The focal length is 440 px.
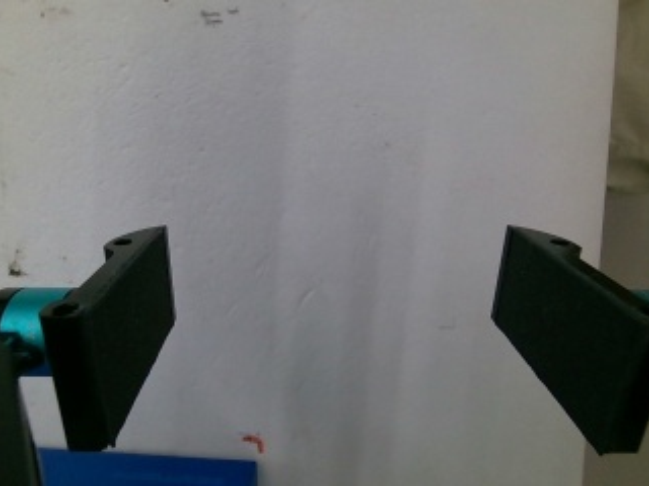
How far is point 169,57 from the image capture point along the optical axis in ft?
0.60

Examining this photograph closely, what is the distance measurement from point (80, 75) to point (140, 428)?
0.528 feet

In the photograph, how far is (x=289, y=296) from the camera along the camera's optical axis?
19.1 cm

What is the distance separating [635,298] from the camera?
0.07m

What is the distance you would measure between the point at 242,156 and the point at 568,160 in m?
0.13

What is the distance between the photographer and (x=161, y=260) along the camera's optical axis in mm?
101

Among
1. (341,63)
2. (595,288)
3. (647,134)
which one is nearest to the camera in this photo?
(595,288)

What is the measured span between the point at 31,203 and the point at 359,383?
16.7 centimetres

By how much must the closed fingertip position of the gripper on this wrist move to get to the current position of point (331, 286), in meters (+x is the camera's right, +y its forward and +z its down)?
(0.000, 0.077, 0.012)

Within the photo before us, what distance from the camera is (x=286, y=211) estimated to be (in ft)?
0.61

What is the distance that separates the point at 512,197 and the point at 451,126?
0.127 ft

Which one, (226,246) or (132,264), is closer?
(132,264)

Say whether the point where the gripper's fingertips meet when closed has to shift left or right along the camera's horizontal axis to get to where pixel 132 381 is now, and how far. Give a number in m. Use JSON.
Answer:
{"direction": "left", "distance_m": 0.038}

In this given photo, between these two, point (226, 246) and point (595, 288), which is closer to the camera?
point (595, 288)

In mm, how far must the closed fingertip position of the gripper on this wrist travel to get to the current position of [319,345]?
88

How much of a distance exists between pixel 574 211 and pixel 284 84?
0.13 meters

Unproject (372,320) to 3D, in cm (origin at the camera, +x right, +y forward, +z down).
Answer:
(2.0, 19.1, 3.4)

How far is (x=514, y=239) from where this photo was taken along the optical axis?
102mm

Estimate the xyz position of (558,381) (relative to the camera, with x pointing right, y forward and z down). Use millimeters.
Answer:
(45, 87, 27)

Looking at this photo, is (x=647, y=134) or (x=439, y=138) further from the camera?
(x=647, y=134)

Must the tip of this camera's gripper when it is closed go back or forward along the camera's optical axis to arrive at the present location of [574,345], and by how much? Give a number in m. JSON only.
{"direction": "back", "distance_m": 0.031}

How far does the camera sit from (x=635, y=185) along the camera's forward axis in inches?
12.71

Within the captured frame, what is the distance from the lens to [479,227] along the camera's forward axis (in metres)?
0.19

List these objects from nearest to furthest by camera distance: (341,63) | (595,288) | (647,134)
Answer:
(595,288) → (341,63) → (647,134)

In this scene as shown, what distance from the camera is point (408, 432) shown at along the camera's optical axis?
0.639ft

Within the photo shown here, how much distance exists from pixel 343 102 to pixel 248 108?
0.04 metres

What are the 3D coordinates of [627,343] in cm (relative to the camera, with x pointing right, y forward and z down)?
(4.7, 7.1, 1.5)
